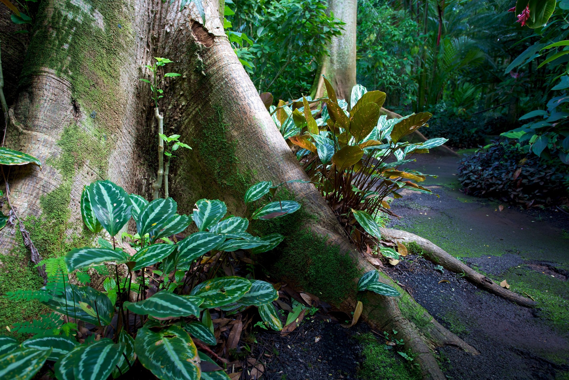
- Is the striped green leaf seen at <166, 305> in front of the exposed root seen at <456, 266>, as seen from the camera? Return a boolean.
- true
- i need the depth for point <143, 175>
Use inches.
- Depth: 69.8 in.
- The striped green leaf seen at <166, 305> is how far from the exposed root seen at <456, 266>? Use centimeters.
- About 161.8 cm, straight-line.
